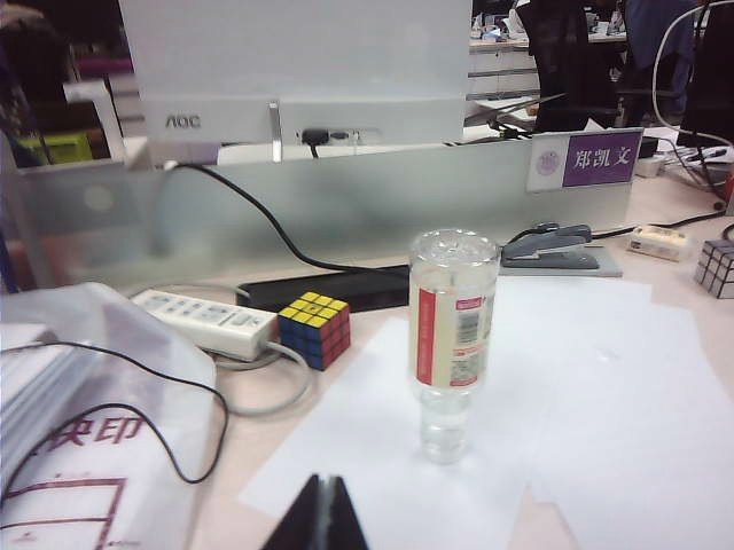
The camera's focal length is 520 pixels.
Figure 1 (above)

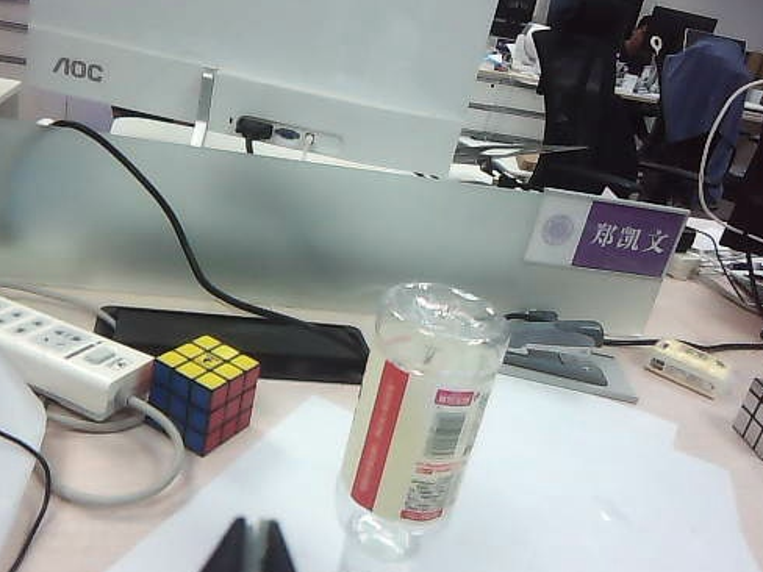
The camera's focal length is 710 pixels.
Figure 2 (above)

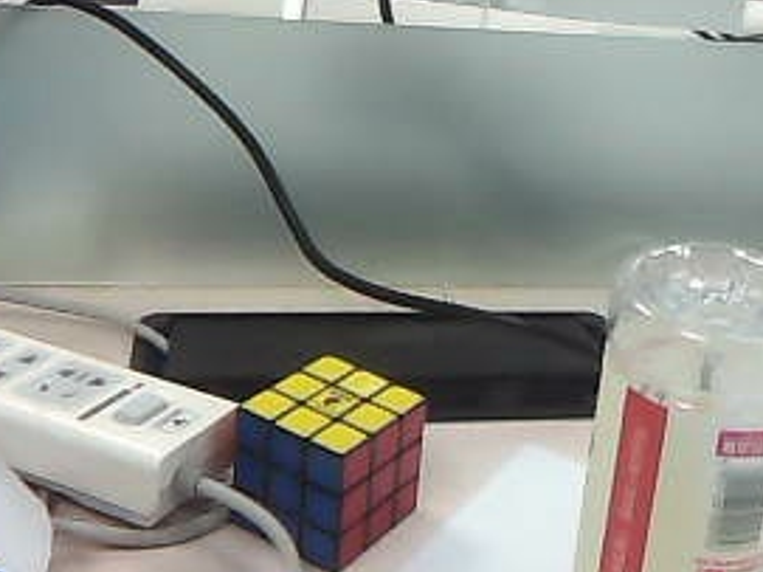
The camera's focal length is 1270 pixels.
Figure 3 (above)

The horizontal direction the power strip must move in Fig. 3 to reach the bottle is right.
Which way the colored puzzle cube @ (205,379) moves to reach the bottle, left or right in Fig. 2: right.
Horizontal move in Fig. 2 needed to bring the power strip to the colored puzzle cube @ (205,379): right.
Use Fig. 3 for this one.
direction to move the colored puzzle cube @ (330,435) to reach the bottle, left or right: right
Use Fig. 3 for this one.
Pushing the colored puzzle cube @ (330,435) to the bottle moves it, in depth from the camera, closer
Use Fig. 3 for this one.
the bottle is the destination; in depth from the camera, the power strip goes closer
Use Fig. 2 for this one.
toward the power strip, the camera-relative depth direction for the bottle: farther
